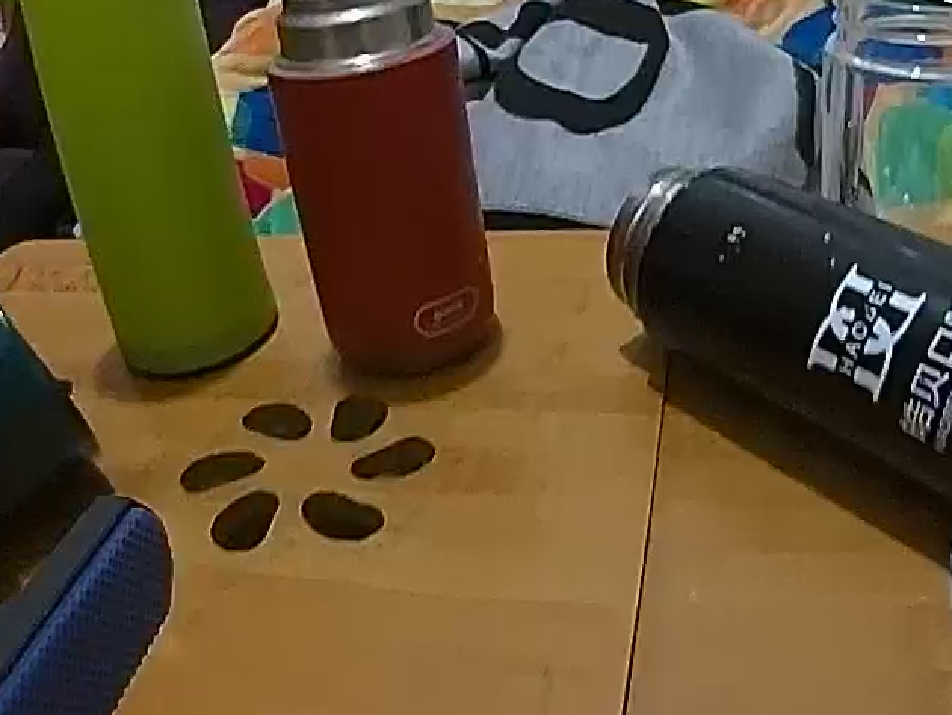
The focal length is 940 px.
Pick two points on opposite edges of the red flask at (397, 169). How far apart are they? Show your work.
Physical size ≈ 5.8 cm
Edge pixels: (291, 187), (472, 157)
Size in pixels = √((472 - 291)² + (187 - 157)²) = 183 px
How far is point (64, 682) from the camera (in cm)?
8.0
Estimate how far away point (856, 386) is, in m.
0.223
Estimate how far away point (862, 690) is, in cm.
18.6
